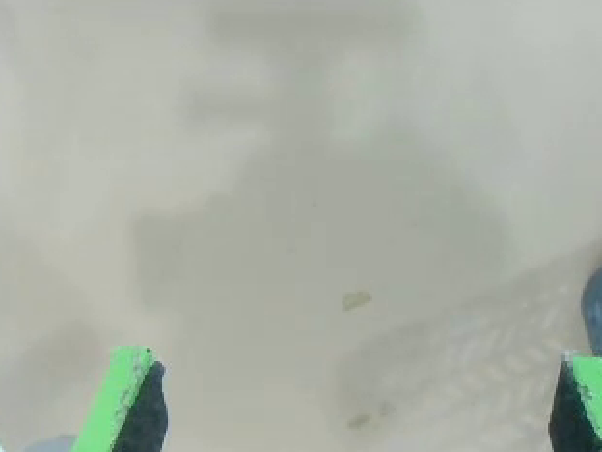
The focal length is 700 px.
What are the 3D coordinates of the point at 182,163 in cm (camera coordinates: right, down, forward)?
(-5.0, -2.5, 29.0)

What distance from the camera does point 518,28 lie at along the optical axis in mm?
284

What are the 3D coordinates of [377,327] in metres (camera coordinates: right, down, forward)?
(0.033, 0.045, 0.309)

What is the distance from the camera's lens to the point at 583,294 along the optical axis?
1.020ft

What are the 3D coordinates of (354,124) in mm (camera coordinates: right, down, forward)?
(22, -42, 290)

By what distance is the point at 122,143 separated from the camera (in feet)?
0.94

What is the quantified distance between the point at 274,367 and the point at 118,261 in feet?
0.27

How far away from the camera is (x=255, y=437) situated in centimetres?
31.7

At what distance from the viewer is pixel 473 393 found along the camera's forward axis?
1.044 ft

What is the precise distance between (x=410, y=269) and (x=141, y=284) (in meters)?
0.12

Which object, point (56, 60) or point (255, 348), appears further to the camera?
point (255, 348)

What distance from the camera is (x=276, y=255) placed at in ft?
0.98

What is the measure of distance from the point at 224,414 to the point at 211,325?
0.04 m

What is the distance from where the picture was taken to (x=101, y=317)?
30.2 centimetres

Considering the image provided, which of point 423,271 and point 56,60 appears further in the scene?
point 423,271

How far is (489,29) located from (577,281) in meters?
0.12

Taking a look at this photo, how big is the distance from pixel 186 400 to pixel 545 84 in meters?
0.21

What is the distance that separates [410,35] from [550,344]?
0.16 meters

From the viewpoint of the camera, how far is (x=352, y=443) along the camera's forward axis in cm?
32.0

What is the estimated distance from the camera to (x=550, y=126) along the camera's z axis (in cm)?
29.3

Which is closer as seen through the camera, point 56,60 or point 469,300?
point 56,60
